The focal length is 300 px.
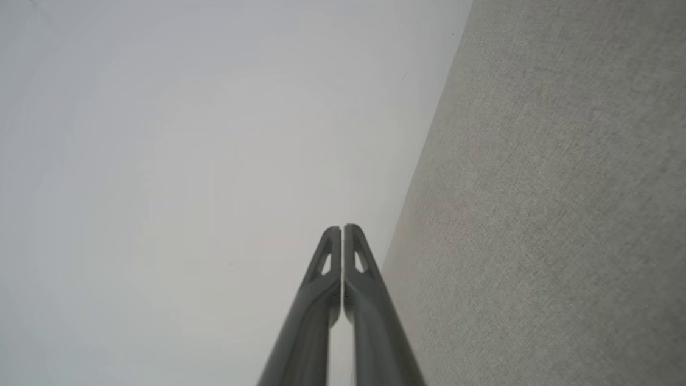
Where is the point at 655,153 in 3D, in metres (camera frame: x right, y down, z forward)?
(0.136, -0.017, 0.127)

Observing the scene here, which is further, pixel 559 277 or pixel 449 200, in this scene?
pixel 449 200

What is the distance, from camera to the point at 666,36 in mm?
125

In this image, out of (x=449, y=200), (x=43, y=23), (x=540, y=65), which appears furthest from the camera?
(x=43, y=23)

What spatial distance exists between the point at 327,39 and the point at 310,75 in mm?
65

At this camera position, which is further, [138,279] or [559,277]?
[138,279]

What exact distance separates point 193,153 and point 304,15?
12.56 inches

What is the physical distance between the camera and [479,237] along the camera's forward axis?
0.241 meters

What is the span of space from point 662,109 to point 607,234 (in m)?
0.061

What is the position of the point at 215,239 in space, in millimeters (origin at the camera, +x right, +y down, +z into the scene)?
(-280, 102, 651)

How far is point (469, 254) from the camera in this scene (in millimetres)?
254

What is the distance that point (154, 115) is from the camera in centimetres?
51.4

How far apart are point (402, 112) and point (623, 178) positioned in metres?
0.461

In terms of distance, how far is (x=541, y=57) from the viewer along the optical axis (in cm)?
20.1

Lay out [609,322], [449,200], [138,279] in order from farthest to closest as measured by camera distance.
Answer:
[138,279] > [449,200] > [609,322]

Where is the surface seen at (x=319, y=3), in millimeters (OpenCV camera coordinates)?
(-38, -308, 473)

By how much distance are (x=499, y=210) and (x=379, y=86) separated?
1.277 ft

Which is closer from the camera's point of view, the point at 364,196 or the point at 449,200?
the point at 449,200

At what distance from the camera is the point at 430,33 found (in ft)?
1.647

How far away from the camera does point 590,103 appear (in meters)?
0.160

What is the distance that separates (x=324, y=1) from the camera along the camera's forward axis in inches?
18.57

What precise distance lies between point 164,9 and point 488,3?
45.7 cm

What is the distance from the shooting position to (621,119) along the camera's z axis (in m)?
0.143
